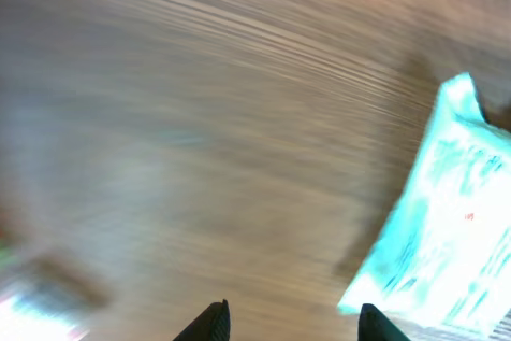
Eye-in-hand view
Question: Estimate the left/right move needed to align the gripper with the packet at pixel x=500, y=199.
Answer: 8.6 cm to the right

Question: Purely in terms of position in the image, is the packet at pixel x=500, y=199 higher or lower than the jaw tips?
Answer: higher

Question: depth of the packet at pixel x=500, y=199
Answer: 14.3 cm

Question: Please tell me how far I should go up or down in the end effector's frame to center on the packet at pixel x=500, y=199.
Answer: 0.9 cm up

